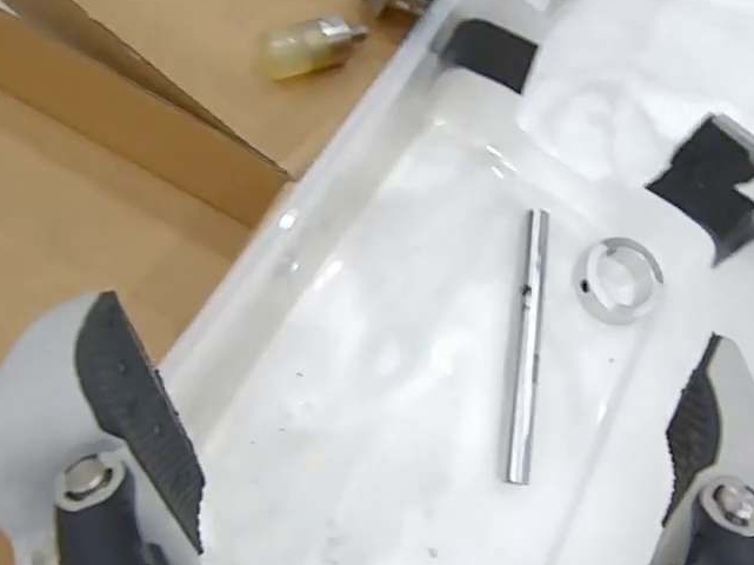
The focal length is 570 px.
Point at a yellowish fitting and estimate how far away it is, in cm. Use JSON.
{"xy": [309, 45], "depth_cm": 29.5}
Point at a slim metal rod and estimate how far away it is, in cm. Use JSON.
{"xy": [534, 270], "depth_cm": 31.5}
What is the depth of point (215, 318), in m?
0.189
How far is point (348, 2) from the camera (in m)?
0.335
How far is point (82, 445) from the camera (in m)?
0.075
